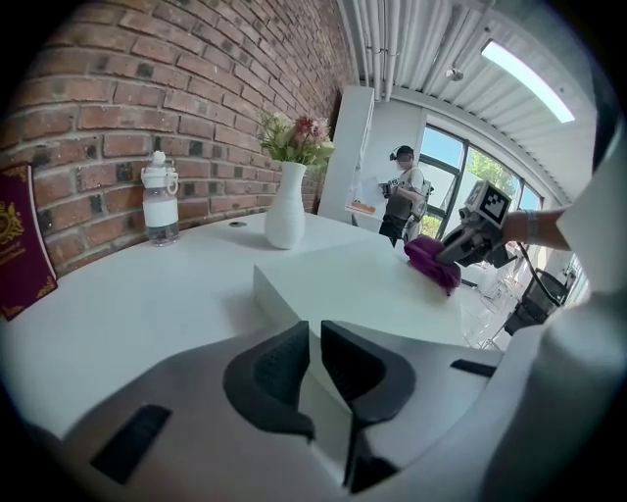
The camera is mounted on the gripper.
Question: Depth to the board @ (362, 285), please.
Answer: It's 17.0 centimeters away.

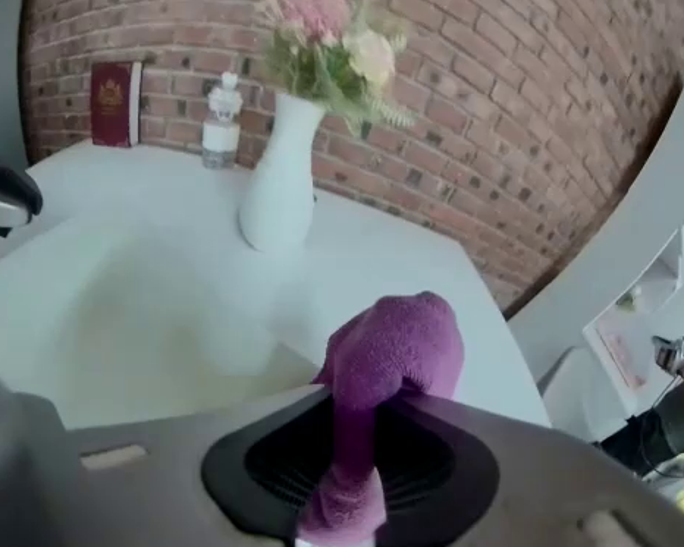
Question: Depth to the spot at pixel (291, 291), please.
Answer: It's 29.0 centimeters away.

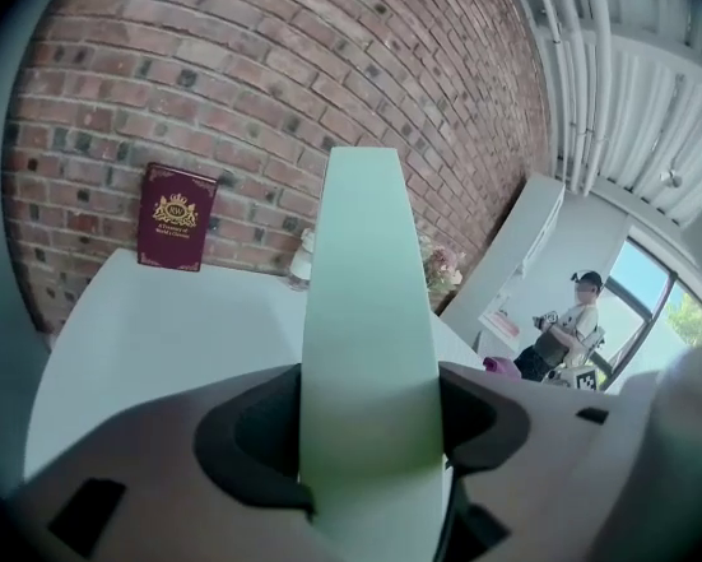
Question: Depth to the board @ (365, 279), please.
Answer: It's 11.2 centimeters away.

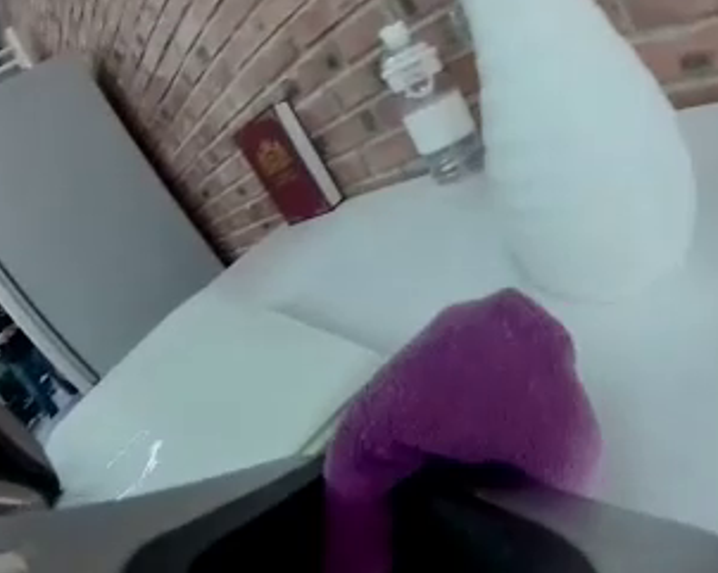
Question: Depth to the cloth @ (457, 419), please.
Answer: It's 8.8 centimeters away.

